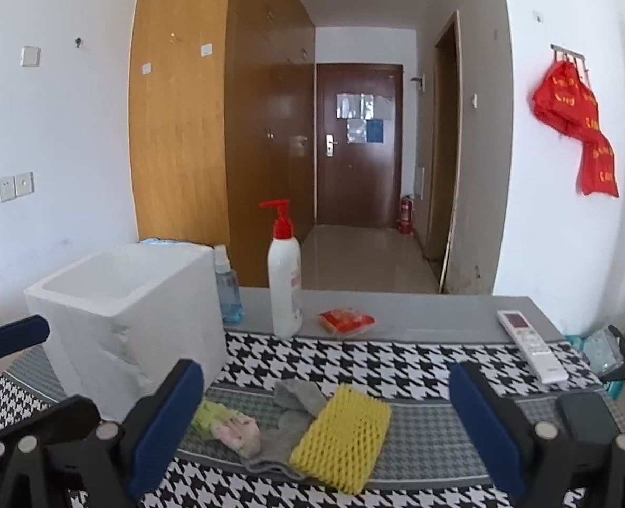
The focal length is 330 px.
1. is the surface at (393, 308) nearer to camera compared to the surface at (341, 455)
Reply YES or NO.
NO
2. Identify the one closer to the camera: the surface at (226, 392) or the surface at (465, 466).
That would be the surface at (465, 466).
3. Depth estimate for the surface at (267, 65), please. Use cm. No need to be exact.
It's roughly 186 centimetres from the lens.
